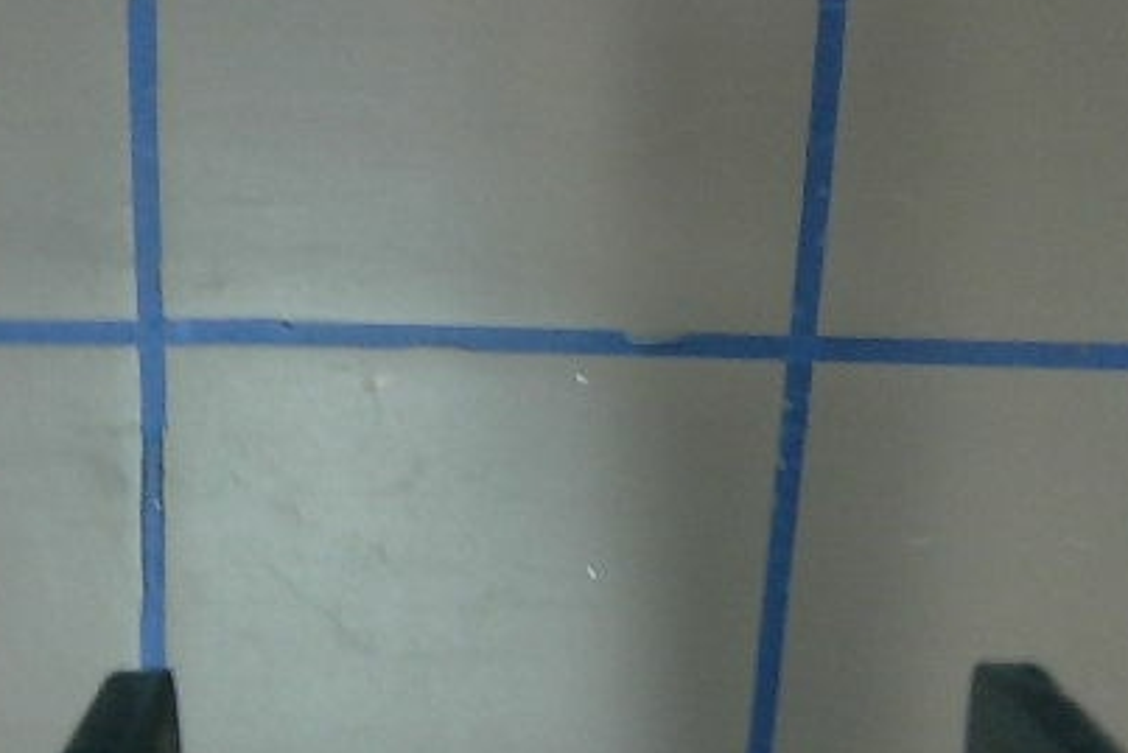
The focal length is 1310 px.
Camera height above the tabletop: 18.5 in
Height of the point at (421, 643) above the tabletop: 0.0 in
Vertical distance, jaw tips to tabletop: 12.7 in
